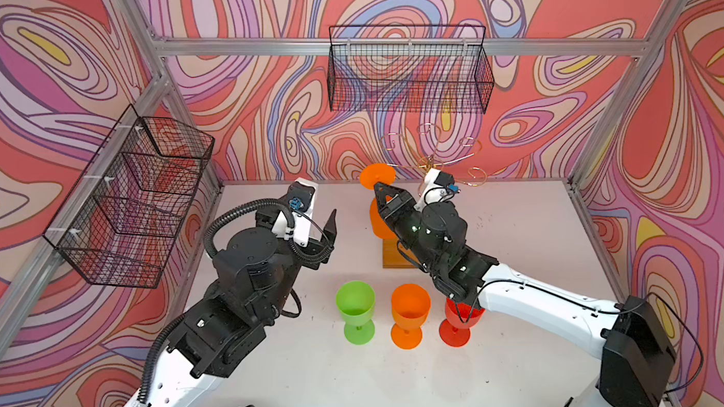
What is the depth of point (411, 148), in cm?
119.8
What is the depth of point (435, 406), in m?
0.82
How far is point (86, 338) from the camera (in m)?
0.72
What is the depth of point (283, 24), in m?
0.91
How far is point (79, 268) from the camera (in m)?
0.66
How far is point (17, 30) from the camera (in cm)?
58.8
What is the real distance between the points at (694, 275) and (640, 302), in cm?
48.2
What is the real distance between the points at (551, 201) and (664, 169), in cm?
35.9
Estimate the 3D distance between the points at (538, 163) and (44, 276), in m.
1.27
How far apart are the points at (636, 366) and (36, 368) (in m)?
0.87
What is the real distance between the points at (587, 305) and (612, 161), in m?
0.80
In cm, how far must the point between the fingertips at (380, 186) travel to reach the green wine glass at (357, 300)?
26.8
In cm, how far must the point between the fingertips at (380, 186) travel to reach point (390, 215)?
11.0
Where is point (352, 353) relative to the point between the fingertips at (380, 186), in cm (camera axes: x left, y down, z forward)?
6.5, 38.1, 13.5
